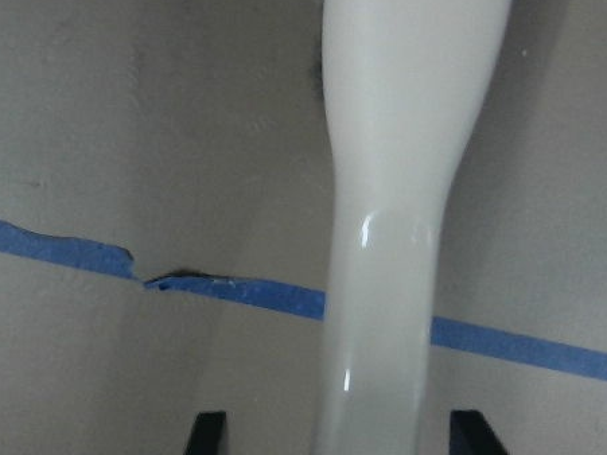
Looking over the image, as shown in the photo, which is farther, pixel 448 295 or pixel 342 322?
pixel 448 295

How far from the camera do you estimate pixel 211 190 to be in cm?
18.4

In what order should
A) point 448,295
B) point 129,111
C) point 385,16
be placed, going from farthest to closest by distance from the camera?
point 448,295
point 129,111
point 385,16

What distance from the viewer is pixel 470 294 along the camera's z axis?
199 millimetres

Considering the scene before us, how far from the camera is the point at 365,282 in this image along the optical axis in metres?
0.135

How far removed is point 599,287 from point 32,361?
0.183m

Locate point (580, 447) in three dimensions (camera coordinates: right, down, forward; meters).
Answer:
(0.097, 0.077, 0.220)

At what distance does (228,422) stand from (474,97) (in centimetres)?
13.7

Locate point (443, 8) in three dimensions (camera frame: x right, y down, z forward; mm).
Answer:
(27, -43, 121)

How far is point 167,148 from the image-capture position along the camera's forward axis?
180 mm

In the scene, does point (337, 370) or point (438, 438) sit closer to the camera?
point (337, 370)

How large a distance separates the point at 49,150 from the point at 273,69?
0.069 metres

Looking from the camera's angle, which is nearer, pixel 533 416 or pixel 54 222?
pixel 54 222

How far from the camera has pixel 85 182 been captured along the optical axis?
0.182 m

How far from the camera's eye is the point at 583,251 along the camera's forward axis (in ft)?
0.644

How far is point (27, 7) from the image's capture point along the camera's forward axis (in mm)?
166

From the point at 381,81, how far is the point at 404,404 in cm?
6.9

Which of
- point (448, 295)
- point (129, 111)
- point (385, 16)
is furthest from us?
point (448, 295)

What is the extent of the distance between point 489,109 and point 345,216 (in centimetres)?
7.1

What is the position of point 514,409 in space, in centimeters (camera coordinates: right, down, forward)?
(7.2, 6.2, 21.4)

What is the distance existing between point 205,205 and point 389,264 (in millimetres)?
72

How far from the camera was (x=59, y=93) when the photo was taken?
0.568ft

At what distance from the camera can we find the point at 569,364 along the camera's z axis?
0.209 metres
